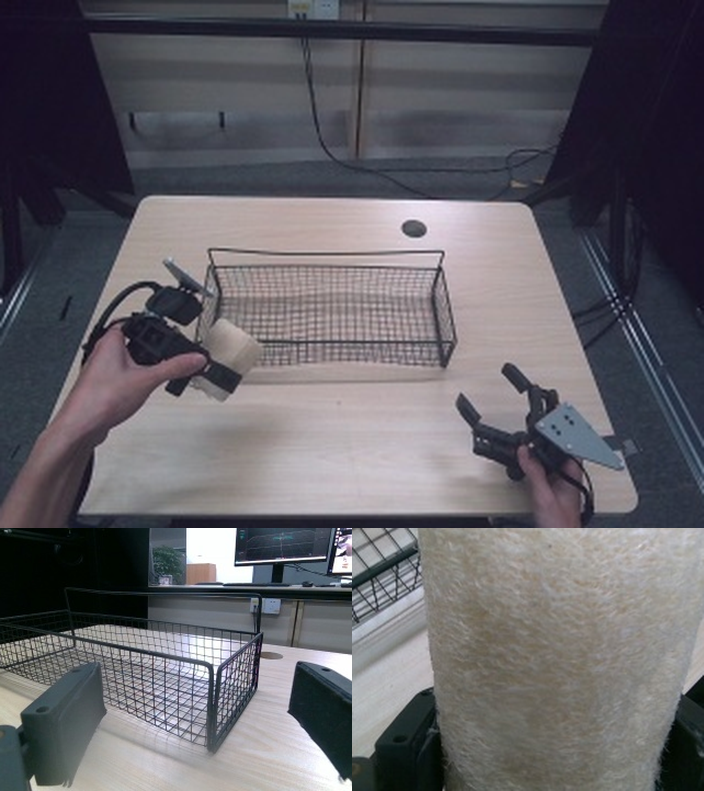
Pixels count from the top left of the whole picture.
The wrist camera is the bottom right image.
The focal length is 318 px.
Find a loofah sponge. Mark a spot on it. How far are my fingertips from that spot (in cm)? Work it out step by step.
Where the fingertips would meet: at (542, 706), depth ≈ 11.4 cm
Loofah sponge: at (557, 679), depth ≈ 5.2 cm
Forward = object depth - fingertip depth = 5.2 - 11.4 = -6.2 cm
Right of the fingertips ≈ -0.3 cm
Down from the fingertips ≈ -0.9 cm
Total distance = √(forward² + right² + down²) = √((-6.2)² + (-0.3)² + (-0.9)²) = 6.3 cm
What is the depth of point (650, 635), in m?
0.051
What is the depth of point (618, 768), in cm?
6.3
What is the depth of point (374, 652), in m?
0.205
